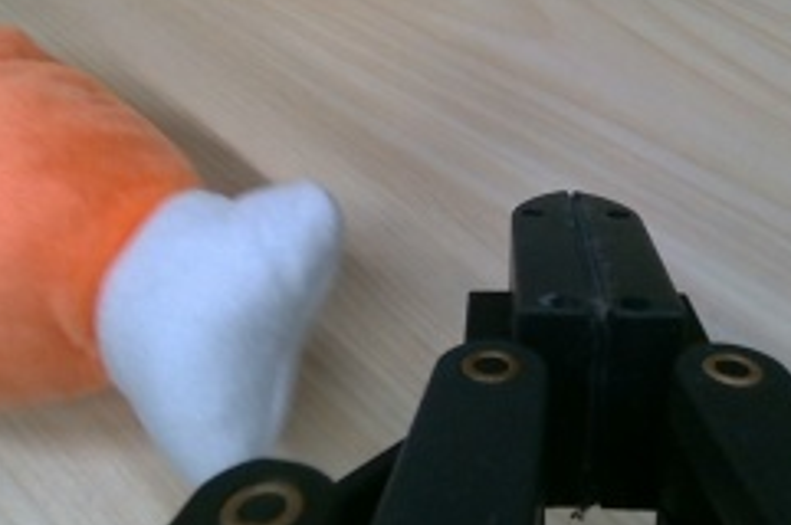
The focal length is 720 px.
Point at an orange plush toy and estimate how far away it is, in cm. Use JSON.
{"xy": [31, 270], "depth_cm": 11.8}
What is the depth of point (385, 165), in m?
0.173
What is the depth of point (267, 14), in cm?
19.8
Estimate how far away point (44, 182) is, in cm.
12.2
